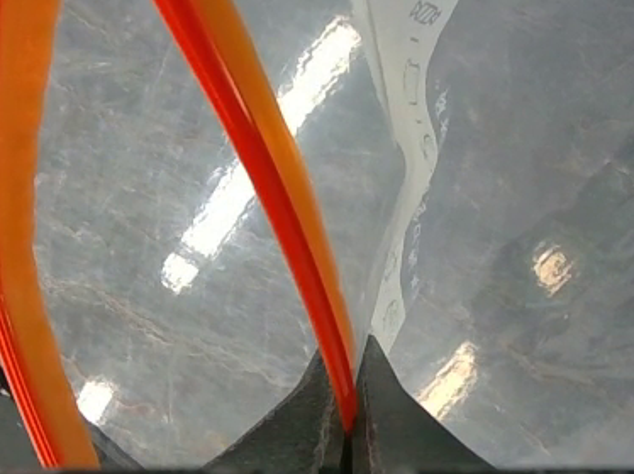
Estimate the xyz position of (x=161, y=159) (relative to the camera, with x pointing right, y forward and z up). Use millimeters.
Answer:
(-69, 304, 35)

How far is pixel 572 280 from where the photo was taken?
26.3cm

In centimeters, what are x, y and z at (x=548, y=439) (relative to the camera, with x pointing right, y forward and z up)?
(9.9, 27.4, -8.7)

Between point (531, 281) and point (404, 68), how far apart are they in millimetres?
102

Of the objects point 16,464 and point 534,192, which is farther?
point 16,464

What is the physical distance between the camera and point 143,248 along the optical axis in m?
0.314

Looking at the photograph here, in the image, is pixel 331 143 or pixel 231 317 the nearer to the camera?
pixel 331 143

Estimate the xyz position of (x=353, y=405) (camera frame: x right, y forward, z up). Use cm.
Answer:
(0.6, 10.0, -2.6)

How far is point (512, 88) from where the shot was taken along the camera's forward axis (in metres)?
0.259

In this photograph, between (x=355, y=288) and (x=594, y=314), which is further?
(x=355, y=288)

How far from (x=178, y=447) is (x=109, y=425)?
0.038 meters

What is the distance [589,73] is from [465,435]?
6.26 inches

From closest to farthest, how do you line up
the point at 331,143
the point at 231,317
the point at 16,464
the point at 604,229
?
the point at 604,229, the point at 331,143, the point at 231,317, the point at 16,464

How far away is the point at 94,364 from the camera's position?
13.01 inches

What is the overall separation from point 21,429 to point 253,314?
14.7 centimetres

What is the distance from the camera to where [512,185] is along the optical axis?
0.866 ft

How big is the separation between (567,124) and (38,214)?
24.4cm

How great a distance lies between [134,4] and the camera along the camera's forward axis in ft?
0.973

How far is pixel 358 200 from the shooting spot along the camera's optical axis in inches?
11.10

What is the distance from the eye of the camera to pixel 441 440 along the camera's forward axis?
86 millimetres

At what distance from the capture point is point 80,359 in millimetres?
332

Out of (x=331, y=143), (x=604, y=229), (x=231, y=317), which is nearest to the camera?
(x=604, y=229)

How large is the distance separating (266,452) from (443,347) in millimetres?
209
